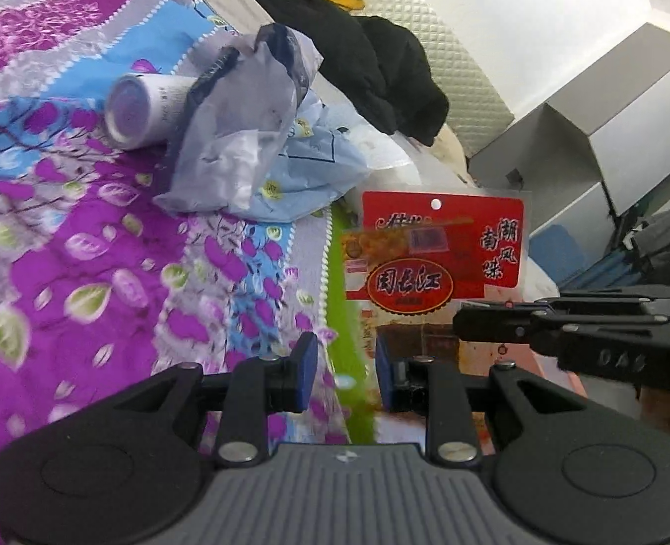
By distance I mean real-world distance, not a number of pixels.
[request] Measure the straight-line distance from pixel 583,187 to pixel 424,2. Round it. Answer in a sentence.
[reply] The actual distance between pixel 583,187 and pixel 424,2 is close to 140 cm.
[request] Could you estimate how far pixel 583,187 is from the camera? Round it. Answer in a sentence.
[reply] The picture puts pixel 583,187 at a depth of 182 cm.
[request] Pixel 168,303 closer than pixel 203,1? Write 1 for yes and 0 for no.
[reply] 1
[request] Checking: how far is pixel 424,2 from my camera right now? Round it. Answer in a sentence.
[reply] The camera is separated from pixel 424,2 by 147 cm.
